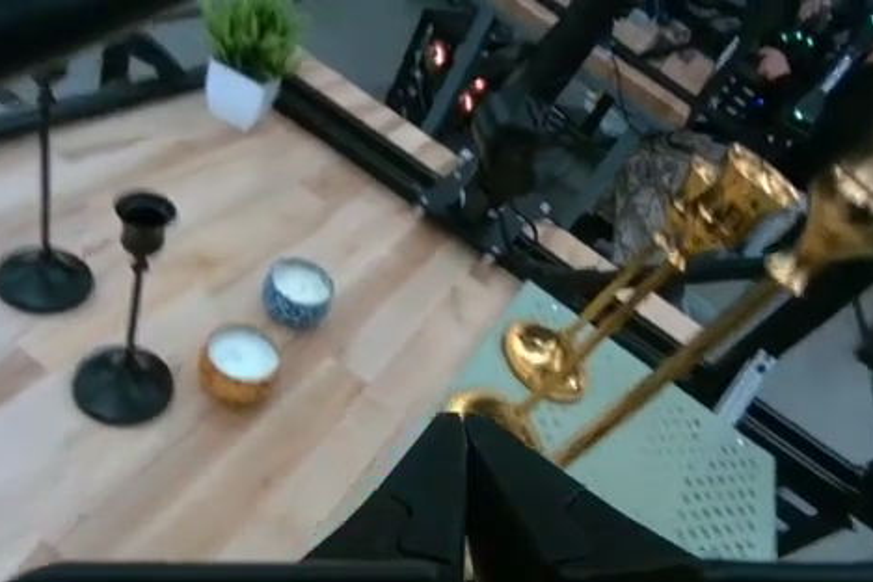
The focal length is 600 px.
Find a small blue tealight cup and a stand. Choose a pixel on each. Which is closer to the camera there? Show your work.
Small blue tealight cup: pixel (296, 289), depth ≈ 56.0 cm
Stand: pixel (43, 281), depth ≈ 47.6 cm
Compare the depths: 47.6 < 56.0
Closer to the camera: stand
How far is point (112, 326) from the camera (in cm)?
49.1
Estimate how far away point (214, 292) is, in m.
0.563
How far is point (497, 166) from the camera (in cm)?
70.4
